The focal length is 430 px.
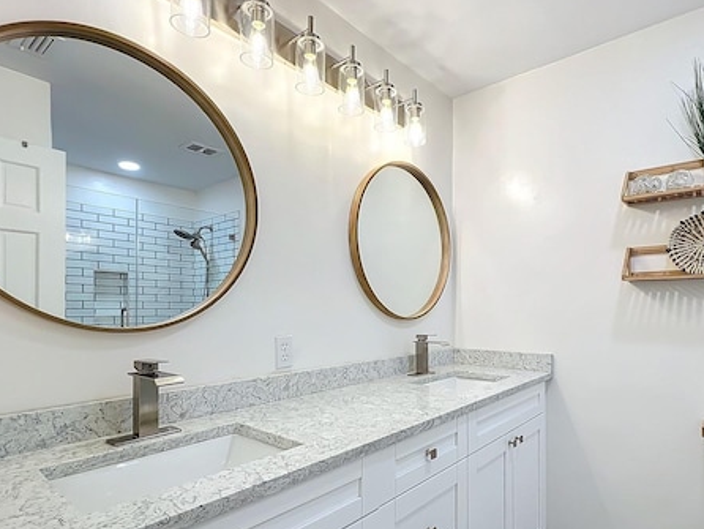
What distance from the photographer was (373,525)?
101 cm

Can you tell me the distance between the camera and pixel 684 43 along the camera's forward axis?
5.72 feet

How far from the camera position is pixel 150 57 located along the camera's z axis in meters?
1.32

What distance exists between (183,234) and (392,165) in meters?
1.04

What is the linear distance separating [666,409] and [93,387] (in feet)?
6.70

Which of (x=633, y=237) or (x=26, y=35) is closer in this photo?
(x=26, y=35)

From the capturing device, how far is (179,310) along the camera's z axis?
131 cm

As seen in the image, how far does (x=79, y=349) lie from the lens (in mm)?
1136

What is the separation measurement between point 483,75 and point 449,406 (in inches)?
68.5

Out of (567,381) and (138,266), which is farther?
(567,381)

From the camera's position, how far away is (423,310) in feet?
7.08

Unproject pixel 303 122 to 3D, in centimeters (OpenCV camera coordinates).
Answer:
(-17, -52, 170)

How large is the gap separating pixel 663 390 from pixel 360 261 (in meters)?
1.39

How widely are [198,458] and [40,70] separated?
3.35ft

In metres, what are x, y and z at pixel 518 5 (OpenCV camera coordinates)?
(0.67, -1.01, 1.77)

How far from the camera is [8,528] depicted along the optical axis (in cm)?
67

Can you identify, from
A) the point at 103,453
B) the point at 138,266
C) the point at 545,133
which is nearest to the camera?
the point at 103,453

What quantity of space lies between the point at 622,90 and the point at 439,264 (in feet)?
3.73

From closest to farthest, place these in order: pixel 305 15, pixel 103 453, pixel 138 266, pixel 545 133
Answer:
pixel 103 453
pixel 138 266
pixel 305 15
pixel 545 133

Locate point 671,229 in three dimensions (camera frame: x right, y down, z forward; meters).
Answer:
(1.31, -0.14, 1.67)

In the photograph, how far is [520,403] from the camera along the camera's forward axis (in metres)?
1.73

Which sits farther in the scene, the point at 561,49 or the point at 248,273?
the point at 561,49

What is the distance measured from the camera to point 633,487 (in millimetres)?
1675
